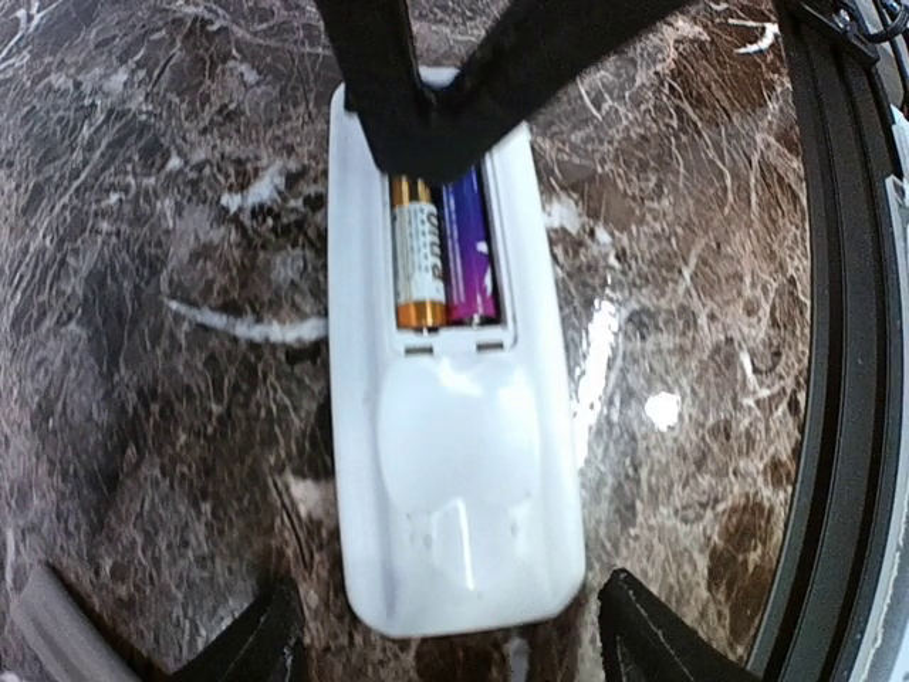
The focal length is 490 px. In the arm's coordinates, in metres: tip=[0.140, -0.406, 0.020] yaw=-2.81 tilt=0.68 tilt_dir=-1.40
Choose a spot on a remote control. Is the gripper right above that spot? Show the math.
Remote control: pixel (462, 483)
Spot straight below the gripper: (454, 601)
Gap right in the picture: about 0.000 m
Gap up in the picture: about 0.025 m
Picture right, in the arm's axes = (cos(yaw), sin(yaw)) = (cos(-2.81), sin(-2.81)) = (-0.946, -0.326)
Picture up, in the arm's axes = (-sin(yaw), cos(yaw)) = (0.326, -0.946)
Move = gap right * picture right + gap up * picture up = 0.000 * (-0.946, -0.326) + 0.025 * (0.326, -0.946) = (0.008, -0.024) m
Goal = tip + move = (0.140, -0.406) + (0.008, -0.024) = (0.148, -0.430) m
Distance to move = sqrt(0.008^2 + (-0.024)^2) = 0.025 m
Lined up (within 0.02 m)? 0.025 >= 0.02, so no
